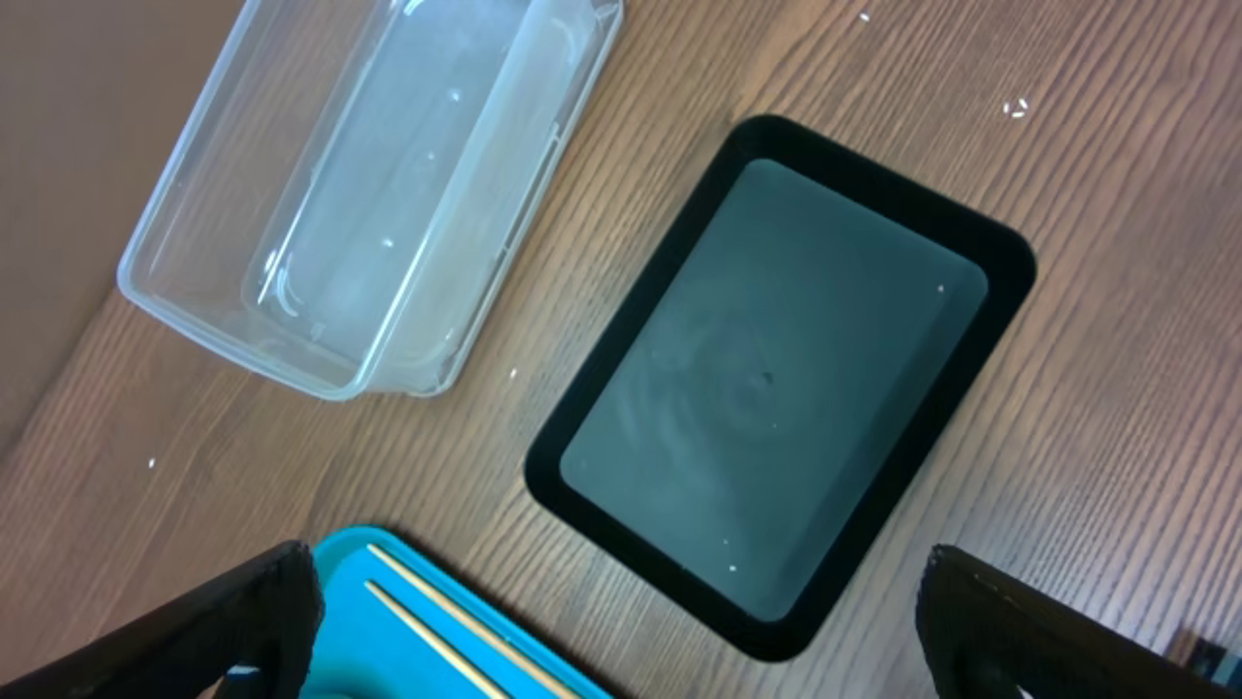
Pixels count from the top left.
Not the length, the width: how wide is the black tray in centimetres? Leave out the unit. 20
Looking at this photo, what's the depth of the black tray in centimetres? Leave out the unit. 38
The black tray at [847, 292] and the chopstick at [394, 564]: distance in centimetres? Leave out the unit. 34
